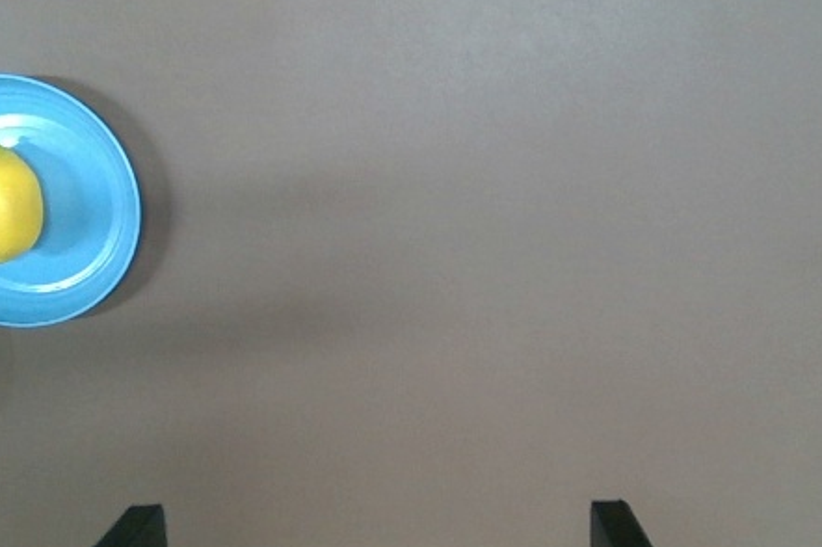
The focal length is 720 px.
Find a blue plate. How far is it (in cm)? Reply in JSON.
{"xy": [82, 255], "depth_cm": 58.3}
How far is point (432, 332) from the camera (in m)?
0.62
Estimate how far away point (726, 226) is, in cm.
61.0
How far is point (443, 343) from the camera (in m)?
0.62
